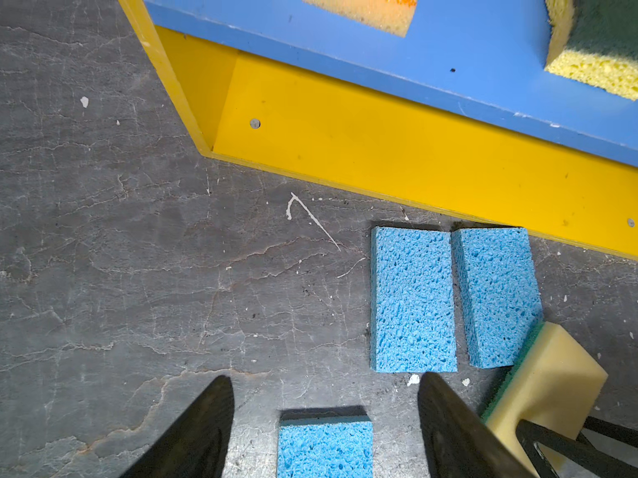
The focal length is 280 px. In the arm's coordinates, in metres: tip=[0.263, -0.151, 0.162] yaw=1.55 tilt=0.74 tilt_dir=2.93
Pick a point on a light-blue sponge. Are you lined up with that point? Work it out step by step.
Light-blue sponge: at (323, 446)
Where the gripper would land if it went straight down: (293, 347)
Error right in the image ≈ 0.023 m
Error up in the image ≈ -0.068 m
Image right, in the arm's axes = (cos(yaw), sin(yaw)) = (cos(1.55), sin(1.55)) = (0.021, 1.000)
Image up, in the arm's axes = (-sin(yaw), cos(yaw)) = (-1.000, 0.021)
Move = error right × image right + error up × image up = 0.023 × (0.021, 1.000) + (-0.068) × (-1.000, 0.021) = (0.068, 0.022) m
Target = tip + move = (0.263, -0.151) + (0.068, 0.022) = (0.331, -0.129) m
Length of the move = √(0.068² + 0.022²) = 0.071 m
Lined up (within 0.02 m)? 0.071 ≥ 0.02, so no
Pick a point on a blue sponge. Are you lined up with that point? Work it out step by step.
Blue sponge: at (500, 295)
Where the gripper would land if it went straight down: (293, 347)
Error right in the image ≈ 0.193 m
Error up in the image ≈ 0.041 m
Image right, in the arm's axes = (cos(yaw), sin(yaw)) = (cos(1.55), sin(1.55)) = (0.021, 1.000)
Image up, in the arm's axes = (-sin(yaw), cos(yaw)) = (-1.000, 0.021)
Move = error right × image right + error up × image up = 0.193 × (0.021, 1.000) + 0.041 × (-1.000, 0.021) = (-0.037, 0.194) m
Target = tip + move = (0.263, -0.151) + (-0.037, 0.194) = (0.226, 0.043) m
Length of the move = √((-0.037)² + 0.194²) = 0.197 m
Lined up (within 0.02 m)? 0.197 ≥ 0.02, so no
